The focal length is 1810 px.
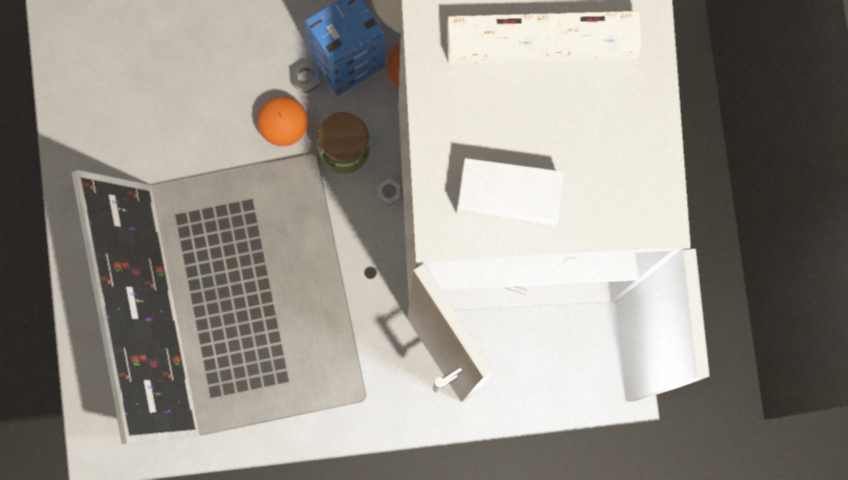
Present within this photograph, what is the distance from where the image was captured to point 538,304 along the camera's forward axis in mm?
2534

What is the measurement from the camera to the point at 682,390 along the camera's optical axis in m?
3.17

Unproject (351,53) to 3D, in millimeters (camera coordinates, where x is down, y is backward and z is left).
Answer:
(-246, -2391, 96)

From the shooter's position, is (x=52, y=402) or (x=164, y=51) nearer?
(x=164, y=51)

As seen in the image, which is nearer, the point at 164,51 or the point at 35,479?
the point at 164,51

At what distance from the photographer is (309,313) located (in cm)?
253.0

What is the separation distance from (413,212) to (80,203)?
56.3 centimetres

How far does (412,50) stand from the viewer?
1.99m

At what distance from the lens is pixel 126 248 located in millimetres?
2426

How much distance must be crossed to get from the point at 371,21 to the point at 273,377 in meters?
0.51

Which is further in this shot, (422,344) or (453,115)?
(422,344)

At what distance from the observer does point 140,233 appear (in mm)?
2478

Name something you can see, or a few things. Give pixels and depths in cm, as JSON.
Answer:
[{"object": "nut", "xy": [394, 186], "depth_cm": 255.2}]

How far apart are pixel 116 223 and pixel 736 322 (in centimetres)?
124.8

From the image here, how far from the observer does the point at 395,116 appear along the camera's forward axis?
101.69 inches

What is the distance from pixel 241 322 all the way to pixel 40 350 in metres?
0.76

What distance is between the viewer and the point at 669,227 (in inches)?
77.68

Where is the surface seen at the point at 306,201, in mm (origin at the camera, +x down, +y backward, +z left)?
(-54, -2552, 166)
